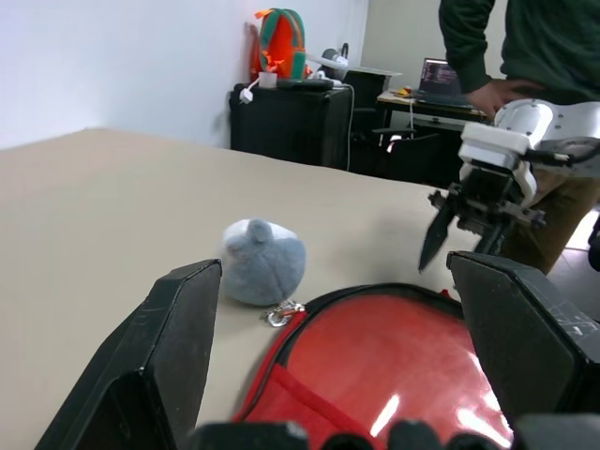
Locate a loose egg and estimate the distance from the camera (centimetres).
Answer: loose egg not found
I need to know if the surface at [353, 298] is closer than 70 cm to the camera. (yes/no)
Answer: yes
